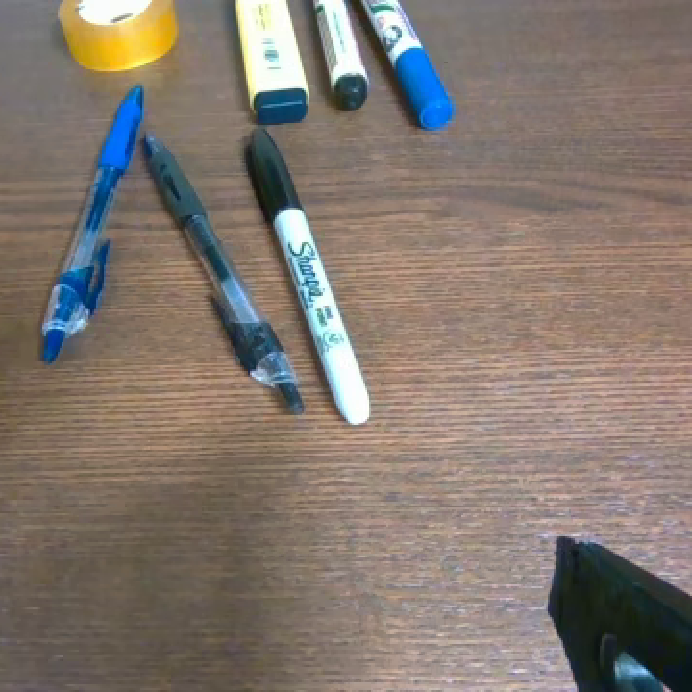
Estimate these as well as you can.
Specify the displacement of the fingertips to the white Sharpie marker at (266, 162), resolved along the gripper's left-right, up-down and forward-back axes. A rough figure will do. right: 2 millimetres, then up: 33 millimetres, then forward: 186 millimetres
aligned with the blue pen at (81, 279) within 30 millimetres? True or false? false
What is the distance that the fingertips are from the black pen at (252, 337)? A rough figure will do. 123 millimetres
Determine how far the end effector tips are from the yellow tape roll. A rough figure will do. 273 millimetres
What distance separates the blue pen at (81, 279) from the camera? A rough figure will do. 226 millimetres
